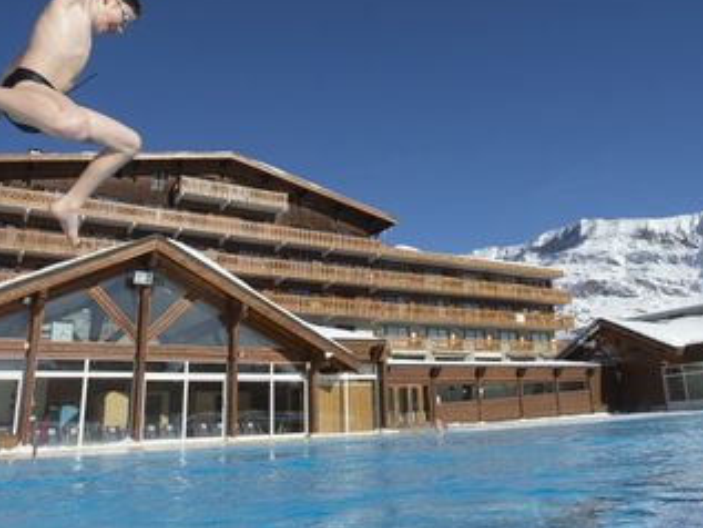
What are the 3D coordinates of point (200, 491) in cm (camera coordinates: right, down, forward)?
(-156, 240, 806)

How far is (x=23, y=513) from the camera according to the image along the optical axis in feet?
22.7

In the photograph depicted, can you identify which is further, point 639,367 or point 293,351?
point 639,367

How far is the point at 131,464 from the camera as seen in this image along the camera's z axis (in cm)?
1280

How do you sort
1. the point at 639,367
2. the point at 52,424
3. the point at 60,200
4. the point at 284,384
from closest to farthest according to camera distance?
the point at 60,200 → the point at 52,424 → the point at 284,384 → the point at 639,367

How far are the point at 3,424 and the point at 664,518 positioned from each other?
654 inches

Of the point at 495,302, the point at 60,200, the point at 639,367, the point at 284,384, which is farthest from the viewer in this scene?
the point at 495,302

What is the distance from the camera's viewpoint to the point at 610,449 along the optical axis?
11.0 metres

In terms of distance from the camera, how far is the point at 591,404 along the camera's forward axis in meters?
31.9

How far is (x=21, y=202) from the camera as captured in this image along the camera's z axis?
91.0 ft

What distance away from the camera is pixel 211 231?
3181 centimetres

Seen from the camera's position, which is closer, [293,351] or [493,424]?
[293,351]

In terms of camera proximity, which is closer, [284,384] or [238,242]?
[284,384]

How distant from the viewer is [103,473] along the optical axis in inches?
437

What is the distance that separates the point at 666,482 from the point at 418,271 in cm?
3386

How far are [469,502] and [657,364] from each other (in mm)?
29426

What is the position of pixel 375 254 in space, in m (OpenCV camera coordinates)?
(1.36, -0.54, 37.62)

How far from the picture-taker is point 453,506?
18.4ft

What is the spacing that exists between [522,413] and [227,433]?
549 inches

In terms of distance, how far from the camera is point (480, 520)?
4.88 m

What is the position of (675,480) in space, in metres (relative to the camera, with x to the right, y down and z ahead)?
(2.87, 1.91, 6.23)

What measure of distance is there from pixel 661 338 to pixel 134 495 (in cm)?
2856

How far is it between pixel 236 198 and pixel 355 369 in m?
14.8
